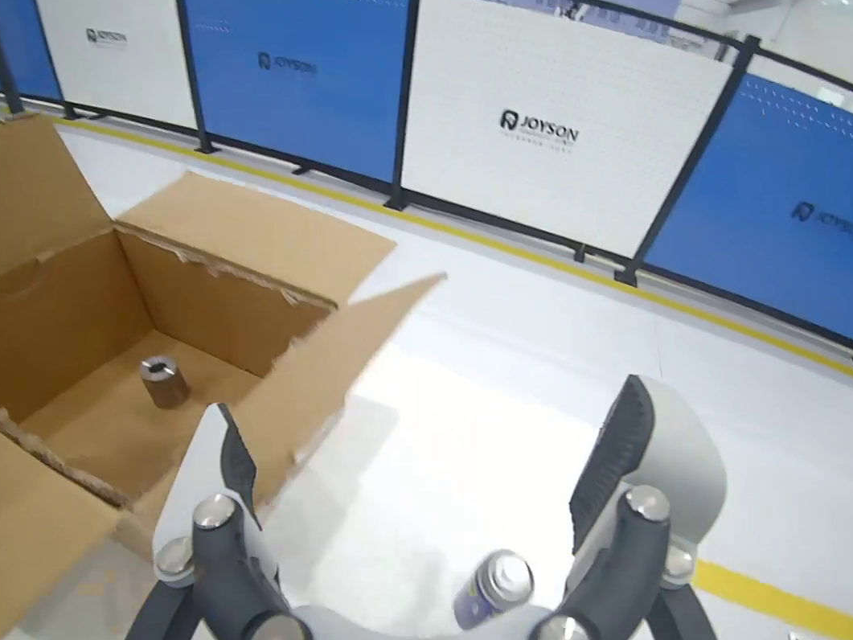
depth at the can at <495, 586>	27 centimeters
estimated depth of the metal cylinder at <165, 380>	41 centimeters
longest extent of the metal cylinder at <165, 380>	6 centimeters
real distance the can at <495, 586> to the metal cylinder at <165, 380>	38 centimeters
